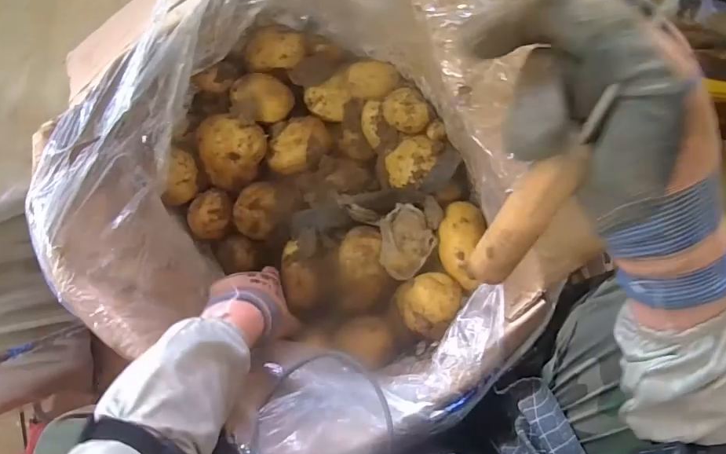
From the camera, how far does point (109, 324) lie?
407mm

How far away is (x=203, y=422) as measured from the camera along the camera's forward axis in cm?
31.8

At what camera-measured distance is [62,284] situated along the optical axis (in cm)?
40.3

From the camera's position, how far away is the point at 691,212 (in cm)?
14.6

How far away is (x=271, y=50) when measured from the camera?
601 mm

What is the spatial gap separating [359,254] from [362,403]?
0.220m

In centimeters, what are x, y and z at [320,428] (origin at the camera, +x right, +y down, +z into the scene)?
(-3.6, 16.5, 37.5)

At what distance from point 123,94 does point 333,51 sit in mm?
318

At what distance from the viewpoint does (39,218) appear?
0.408m

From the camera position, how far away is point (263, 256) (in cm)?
62.0

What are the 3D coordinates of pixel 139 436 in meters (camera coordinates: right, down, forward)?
(-0.151, 0.134, 0.276)

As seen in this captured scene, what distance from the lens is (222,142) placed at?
59.8 cm

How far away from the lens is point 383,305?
57.2cm

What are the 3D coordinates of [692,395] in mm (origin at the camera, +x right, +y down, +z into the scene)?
(150, 70, 173)
